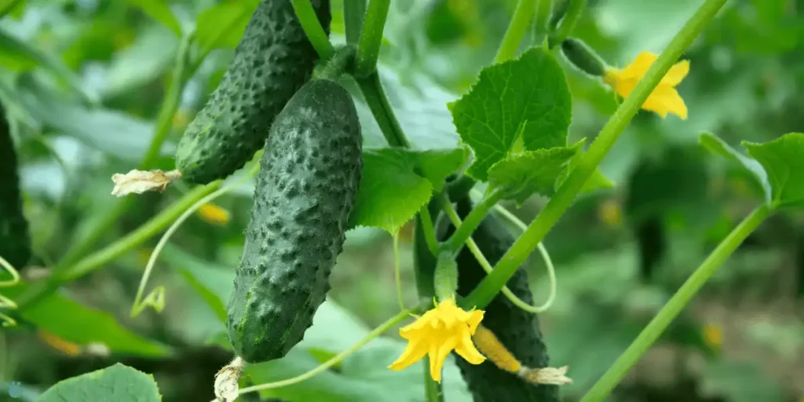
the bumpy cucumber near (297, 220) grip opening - 1.3 inches
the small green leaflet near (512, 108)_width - 1.8 inches
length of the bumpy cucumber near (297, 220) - 4.1 inches
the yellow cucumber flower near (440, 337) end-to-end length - 1.5 inches
